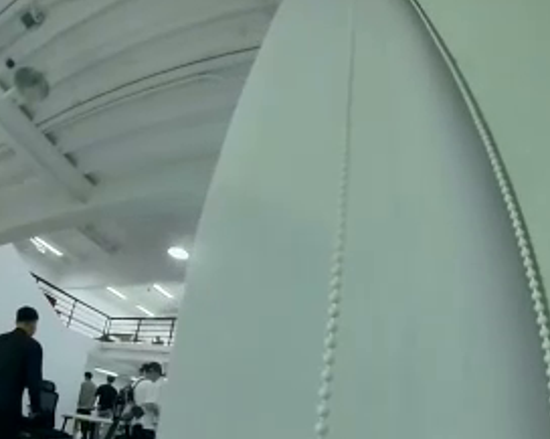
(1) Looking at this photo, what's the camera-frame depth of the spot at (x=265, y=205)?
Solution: 24.4 centimeters
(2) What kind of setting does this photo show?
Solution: A large indoor room
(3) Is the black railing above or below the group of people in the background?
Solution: The black railing is above the group of people.
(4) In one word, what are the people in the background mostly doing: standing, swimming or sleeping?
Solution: Standing
